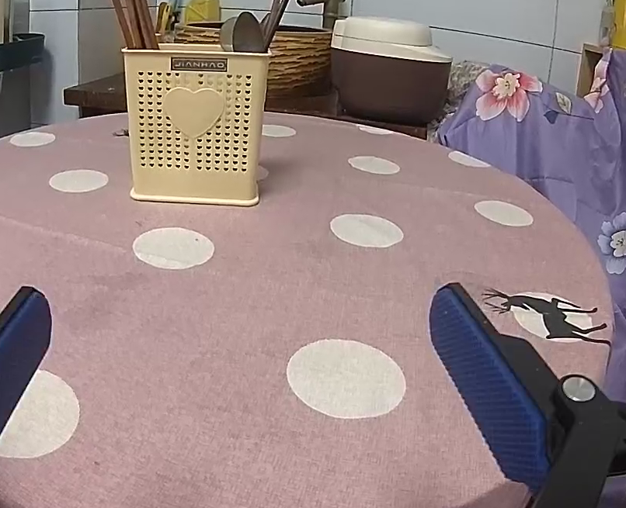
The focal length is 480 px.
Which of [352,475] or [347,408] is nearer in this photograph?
[352,475]

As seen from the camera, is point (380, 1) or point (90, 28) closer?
point (90, 28)

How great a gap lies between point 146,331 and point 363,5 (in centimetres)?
116.9

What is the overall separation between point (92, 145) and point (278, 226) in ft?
1.107

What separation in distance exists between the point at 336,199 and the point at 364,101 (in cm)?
39.2

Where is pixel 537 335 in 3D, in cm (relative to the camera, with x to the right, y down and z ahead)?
(16.9, 6.7, 32.8)

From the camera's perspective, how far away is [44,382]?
0.237 metres

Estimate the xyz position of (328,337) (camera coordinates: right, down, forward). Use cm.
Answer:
(1.1, 5.6, 31.6)

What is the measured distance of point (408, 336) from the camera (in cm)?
32.3

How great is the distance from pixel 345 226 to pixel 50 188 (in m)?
0.318

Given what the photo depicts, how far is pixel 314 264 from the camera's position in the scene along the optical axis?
39.8 centimetres

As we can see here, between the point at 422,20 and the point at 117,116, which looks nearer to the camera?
the point at 117,116

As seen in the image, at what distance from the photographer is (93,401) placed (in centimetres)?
23.6

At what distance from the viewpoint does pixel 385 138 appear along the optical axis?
756 millimetres

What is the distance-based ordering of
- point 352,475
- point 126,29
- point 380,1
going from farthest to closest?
point 380,1
point 126,29
point 352,475

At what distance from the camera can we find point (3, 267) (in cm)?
32.4

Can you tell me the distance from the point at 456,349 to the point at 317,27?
50.29 inches

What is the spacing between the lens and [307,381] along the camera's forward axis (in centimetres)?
27.8

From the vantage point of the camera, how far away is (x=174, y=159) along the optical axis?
0.451 m

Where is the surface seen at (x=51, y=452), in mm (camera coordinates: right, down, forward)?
(-122, 107, 199)

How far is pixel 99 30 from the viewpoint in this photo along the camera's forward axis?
100.2cm

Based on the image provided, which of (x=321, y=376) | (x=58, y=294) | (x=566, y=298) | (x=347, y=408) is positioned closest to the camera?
(x=347, y=408)

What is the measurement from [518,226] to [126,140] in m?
0.531
